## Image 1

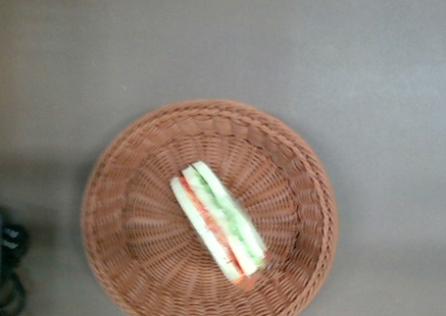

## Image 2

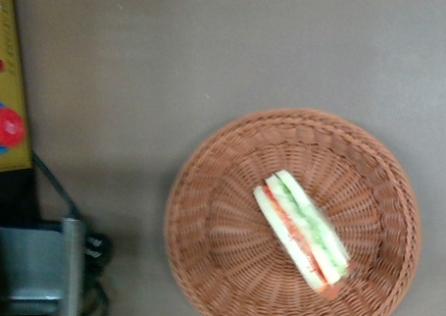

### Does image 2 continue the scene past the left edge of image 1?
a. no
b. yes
b

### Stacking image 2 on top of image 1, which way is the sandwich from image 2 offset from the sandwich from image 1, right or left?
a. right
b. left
a

